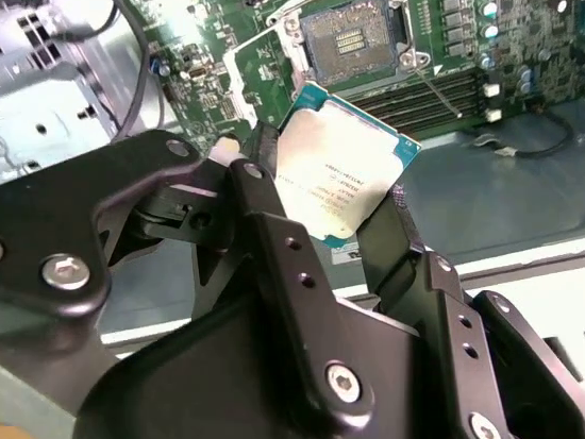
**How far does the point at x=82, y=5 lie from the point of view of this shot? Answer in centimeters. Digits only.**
29.0

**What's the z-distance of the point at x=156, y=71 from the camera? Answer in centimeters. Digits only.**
30.4

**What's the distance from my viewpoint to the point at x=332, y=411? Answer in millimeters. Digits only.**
58

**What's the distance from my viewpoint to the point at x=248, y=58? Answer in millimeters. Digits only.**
298

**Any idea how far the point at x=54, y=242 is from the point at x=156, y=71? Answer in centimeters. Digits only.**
27.1

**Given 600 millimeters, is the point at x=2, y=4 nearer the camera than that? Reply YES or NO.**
YES.

